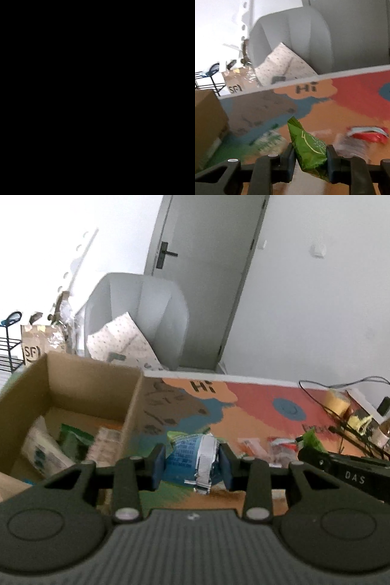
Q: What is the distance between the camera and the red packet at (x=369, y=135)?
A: ~25.0 centimeters
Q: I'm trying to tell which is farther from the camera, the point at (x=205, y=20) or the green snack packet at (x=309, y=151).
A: the point at (x=205, y=20)
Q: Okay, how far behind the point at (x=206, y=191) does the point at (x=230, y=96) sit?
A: ~46.7 centimeters
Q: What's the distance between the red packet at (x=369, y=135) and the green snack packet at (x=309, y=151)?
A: ~16.4 centimeters
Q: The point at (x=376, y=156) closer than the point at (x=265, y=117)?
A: yep
